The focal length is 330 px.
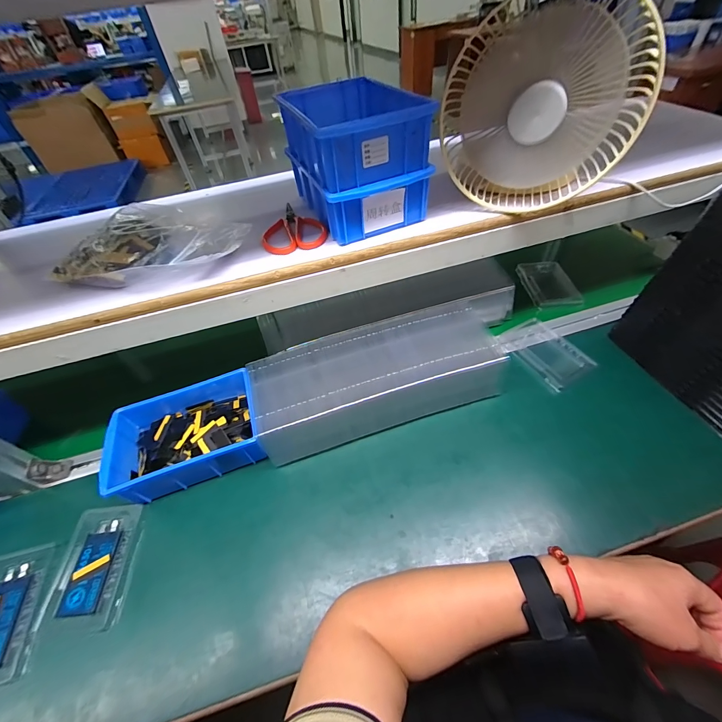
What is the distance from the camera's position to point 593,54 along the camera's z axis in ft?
1.09

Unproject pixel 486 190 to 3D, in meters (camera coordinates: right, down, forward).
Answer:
(0.167, -0.227, 0.444)

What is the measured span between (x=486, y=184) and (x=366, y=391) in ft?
1.03

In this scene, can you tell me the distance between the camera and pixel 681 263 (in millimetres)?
440

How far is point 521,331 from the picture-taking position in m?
0.59

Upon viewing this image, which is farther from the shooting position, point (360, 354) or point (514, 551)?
point (360, 354)

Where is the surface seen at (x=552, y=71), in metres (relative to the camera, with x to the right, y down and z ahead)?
(0.200, -0.303, 0.349)

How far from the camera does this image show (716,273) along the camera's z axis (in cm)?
40.8

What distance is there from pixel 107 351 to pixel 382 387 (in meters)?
0.33

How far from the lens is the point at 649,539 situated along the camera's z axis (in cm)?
37.8

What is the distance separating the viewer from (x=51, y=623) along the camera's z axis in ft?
1.20

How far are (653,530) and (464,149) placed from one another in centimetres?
50.7

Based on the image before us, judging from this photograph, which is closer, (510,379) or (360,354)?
(360,354)

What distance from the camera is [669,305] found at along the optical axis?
1.535ft

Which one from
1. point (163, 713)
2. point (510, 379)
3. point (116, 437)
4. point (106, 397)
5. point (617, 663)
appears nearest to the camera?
point (163, 713)

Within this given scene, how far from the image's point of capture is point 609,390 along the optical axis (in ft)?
1.63

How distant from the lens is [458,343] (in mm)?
473

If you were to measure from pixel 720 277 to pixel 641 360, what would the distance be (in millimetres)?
159

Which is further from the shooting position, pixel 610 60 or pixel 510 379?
pixel 510 379

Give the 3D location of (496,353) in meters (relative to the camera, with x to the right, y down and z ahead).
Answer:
(0.186, -0.011, 0.456)

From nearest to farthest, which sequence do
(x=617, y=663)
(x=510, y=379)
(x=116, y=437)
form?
(x=617, y=663) → (x=116, y=437) → (x=510, y=379)

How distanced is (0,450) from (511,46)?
30.18 inches

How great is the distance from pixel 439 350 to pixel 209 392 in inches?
14.38
